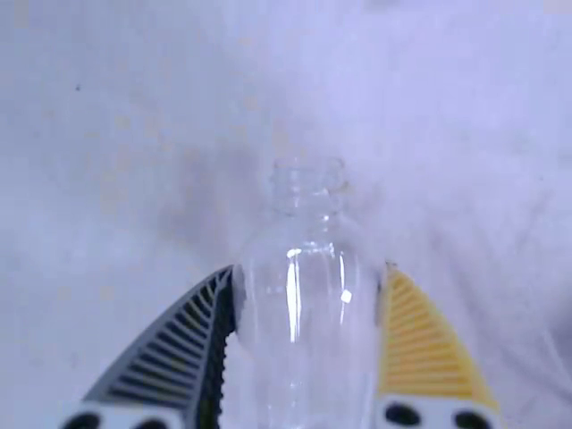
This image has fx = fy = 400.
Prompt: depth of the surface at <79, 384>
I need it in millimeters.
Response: about 141 mm

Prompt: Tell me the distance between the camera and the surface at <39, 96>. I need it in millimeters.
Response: about 124 mm

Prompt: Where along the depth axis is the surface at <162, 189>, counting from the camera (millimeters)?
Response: about 132 mm

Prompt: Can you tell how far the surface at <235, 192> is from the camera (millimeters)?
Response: about 135 mm

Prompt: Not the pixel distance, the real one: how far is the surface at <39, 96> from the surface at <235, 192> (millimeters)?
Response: about 66 mm

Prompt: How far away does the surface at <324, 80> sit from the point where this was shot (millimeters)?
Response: about 132 mm

